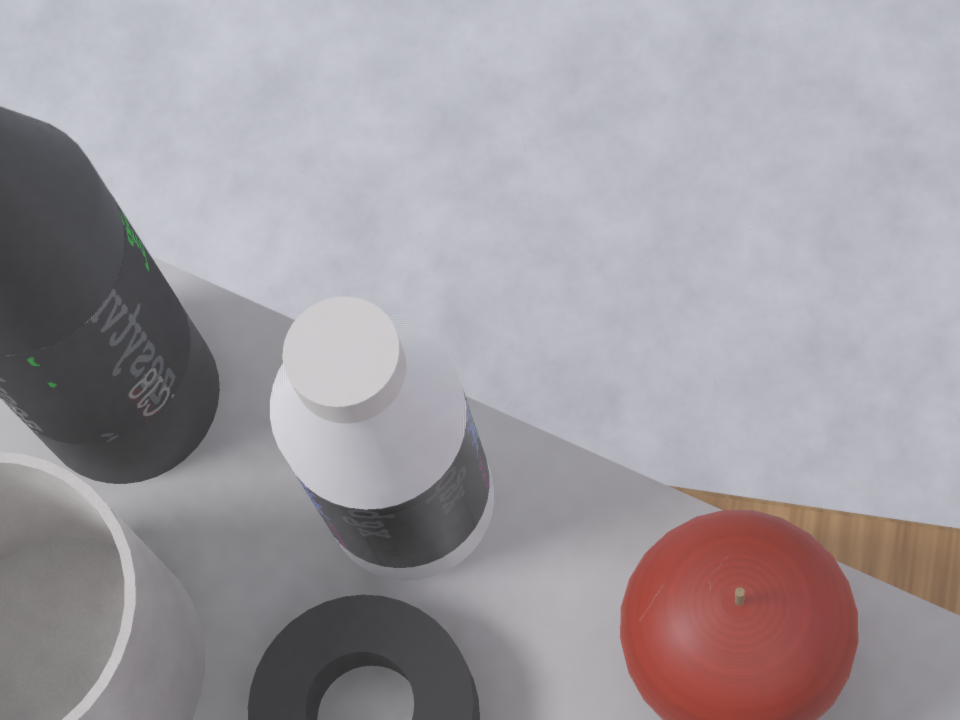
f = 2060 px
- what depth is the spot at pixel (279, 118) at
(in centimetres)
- Approx. 166.9 centimetres.
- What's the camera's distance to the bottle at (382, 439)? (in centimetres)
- Approx. 53.8 centimetres.
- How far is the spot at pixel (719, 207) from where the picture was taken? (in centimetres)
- Approx. 160.0 centimetres.
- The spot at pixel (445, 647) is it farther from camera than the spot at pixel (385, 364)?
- Yes.
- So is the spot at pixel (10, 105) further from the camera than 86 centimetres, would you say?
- Yes.
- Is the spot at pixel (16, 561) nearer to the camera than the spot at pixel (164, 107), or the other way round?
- The spot at pixel (16, 561).
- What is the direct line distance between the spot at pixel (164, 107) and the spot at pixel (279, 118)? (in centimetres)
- Approx. 9.7 centimetres.
